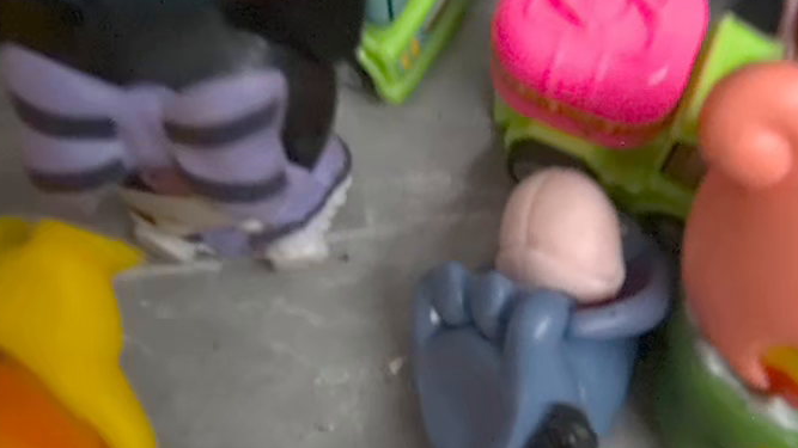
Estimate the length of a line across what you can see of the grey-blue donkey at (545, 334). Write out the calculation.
True span ≈ 4.3 cm
Edges: (432, 443), (647, 237)
Apparent span = √((647 − 432)² + (443 − 237)²) = 298 px
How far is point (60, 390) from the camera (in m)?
0.091
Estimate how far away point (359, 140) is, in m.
0.140
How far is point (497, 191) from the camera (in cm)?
14.0
